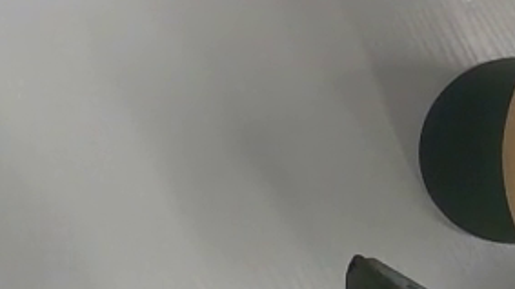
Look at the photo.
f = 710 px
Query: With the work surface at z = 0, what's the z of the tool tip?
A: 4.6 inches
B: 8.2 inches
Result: B
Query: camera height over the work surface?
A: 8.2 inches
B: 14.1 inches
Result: B
